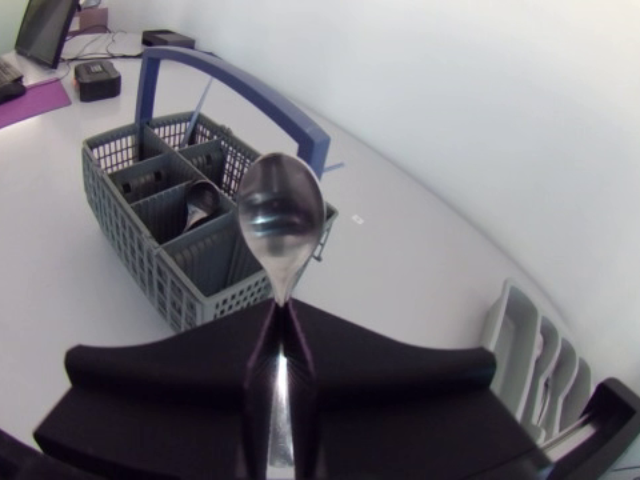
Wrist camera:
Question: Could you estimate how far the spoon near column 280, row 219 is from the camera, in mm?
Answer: 97 millimeters.

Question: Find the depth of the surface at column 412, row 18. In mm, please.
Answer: 506 millimeters.

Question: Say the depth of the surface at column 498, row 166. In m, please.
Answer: 0.548 meters.

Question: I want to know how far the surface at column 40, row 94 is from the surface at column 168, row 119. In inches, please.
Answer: 21.6 inches.

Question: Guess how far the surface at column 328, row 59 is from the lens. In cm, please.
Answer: 66.9 centimeters.

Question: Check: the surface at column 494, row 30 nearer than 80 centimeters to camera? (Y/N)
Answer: Y.

